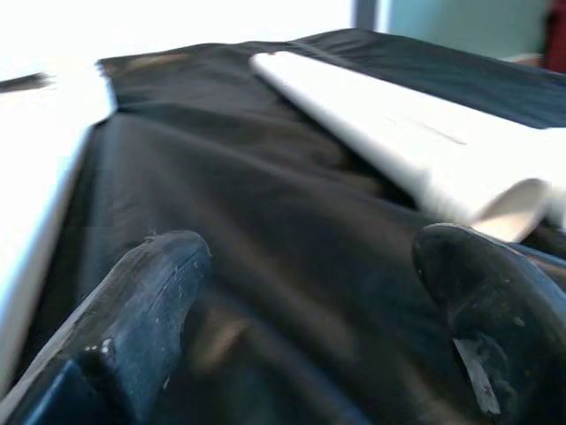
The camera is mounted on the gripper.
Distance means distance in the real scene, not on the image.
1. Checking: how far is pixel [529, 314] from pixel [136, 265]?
73 millimeters
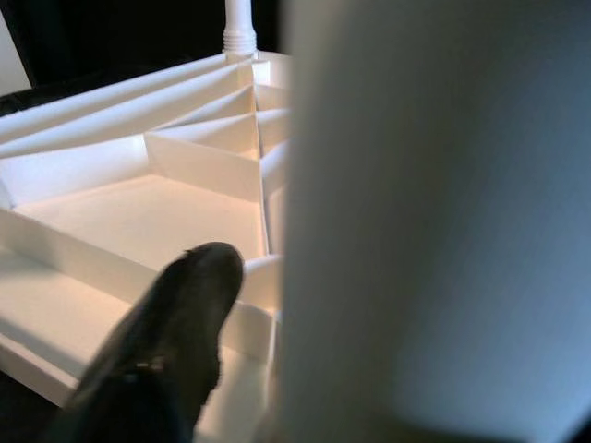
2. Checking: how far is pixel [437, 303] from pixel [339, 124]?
37 millimeters
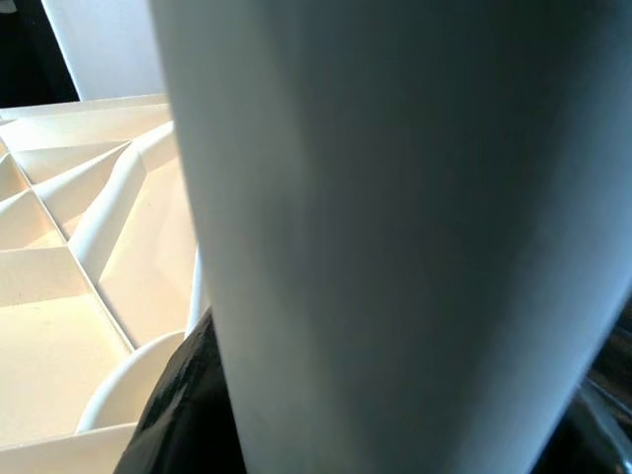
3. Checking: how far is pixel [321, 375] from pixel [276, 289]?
14 millimeters
